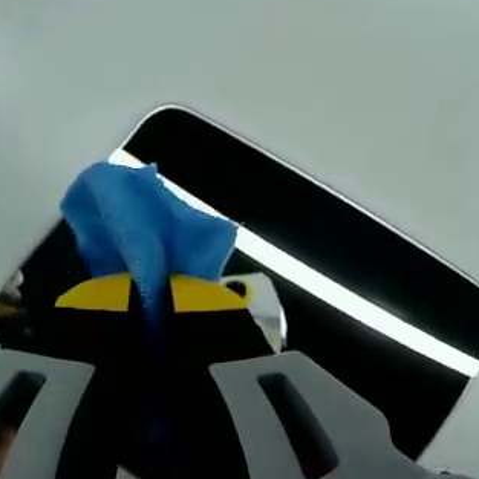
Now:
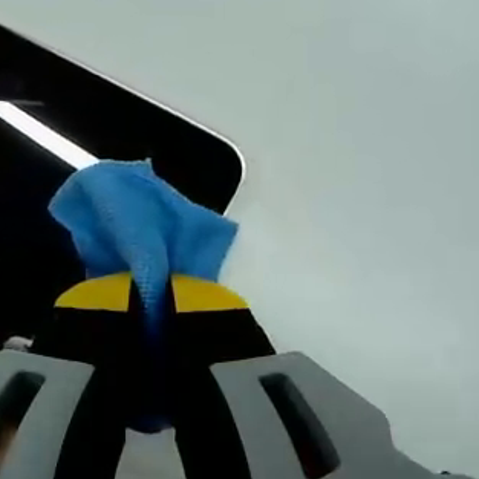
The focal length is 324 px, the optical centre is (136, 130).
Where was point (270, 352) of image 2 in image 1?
on the gripper
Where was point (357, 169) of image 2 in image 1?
out of view
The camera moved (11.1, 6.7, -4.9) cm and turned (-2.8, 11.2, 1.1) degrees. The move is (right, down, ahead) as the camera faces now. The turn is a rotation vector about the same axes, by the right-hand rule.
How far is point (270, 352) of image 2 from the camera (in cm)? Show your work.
In image 1: it moves with the camera, so can't triangulate
Depth ≈ 5.8 cm
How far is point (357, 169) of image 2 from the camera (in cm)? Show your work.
In image 1: out of view, so can't triangulate
Depth ≈ 13.9 cm
